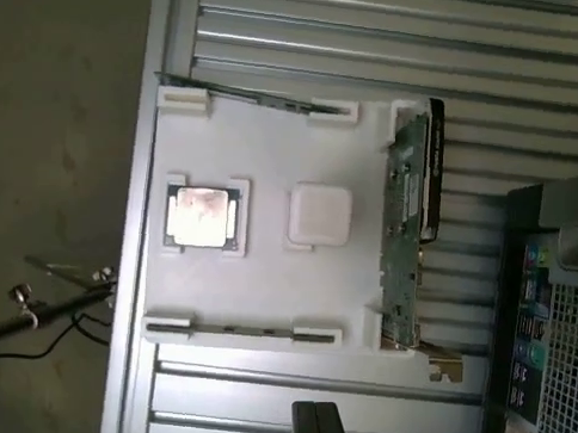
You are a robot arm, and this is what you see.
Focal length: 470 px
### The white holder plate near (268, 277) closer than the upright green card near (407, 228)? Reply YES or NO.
NO

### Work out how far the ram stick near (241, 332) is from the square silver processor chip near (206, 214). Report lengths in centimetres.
9.0 centimetres

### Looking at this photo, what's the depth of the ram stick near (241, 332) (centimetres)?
33.7 centimetres

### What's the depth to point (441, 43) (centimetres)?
38.0 centimetres

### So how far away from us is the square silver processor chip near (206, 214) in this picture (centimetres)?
34.1 centimetres

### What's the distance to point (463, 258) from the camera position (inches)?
14.7 inches

